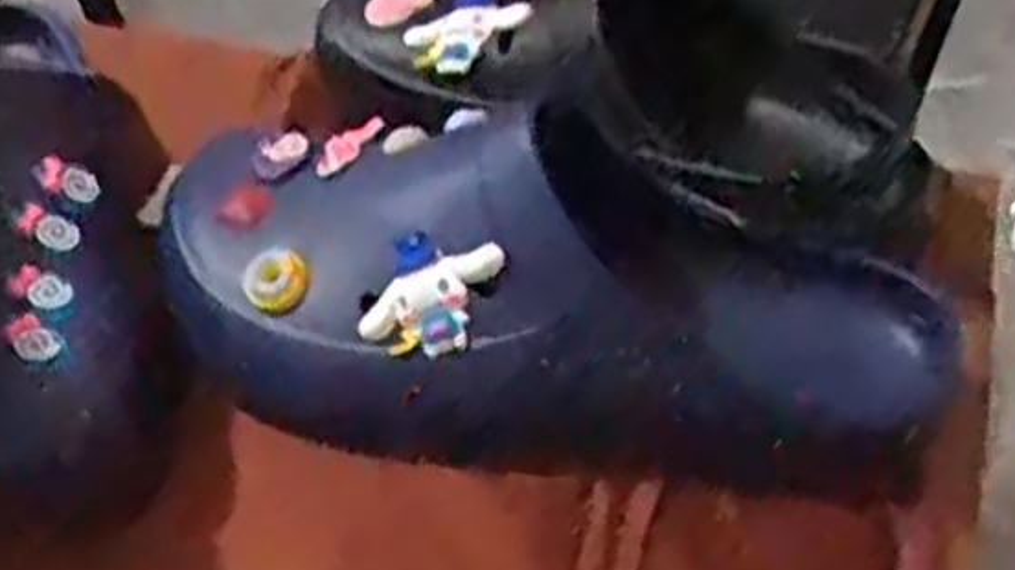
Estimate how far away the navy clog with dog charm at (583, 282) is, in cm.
49.4
